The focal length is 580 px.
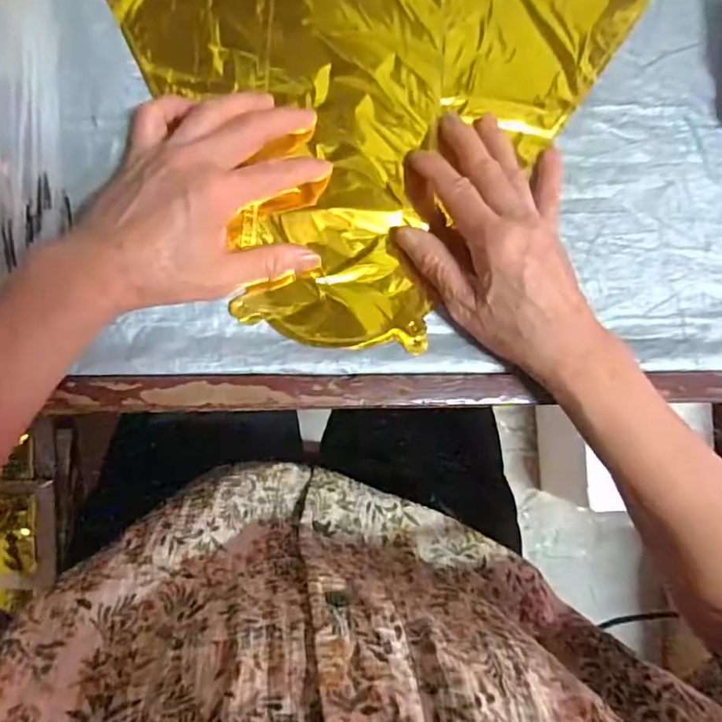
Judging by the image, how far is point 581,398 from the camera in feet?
1.15

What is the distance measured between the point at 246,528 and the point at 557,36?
0.40m

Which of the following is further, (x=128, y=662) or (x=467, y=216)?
(x=467, y=216)

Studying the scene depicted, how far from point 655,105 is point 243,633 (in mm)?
432

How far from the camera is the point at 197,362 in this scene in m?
0.35

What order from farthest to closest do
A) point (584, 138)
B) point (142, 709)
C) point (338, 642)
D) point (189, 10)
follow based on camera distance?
point (584, 138)
point (189, 10)
point (338, 642)
point (142, 709)

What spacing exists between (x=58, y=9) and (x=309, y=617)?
1.273 ft

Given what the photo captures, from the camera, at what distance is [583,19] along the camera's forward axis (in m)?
0.42

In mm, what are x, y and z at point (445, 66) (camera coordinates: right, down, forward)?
(56, -206, 400)

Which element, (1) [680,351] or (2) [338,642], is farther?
(1) [680,351]

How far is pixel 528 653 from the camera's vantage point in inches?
11.75

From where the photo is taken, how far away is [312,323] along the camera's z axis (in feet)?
1.21

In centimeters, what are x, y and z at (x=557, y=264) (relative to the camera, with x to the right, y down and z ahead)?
(11.4, -5.9, 35.3)

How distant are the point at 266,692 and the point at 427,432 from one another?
395 millimetres

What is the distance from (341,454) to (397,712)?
0.38m

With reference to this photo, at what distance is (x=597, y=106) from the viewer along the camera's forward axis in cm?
41.2

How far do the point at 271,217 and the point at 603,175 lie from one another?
23.3cm

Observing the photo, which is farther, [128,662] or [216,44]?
[216,44]

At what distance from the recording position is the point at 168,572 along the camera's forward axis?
0.982 feet

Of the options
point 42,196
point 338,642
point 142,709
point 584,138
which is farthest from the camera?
point 584,138

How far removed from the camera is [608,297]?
16.28 inches

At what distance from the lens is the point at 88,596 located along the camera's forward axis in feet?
0.88

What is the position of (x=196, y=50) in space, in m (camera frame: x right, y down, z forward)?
(-0.109, -0.204, 0.361)
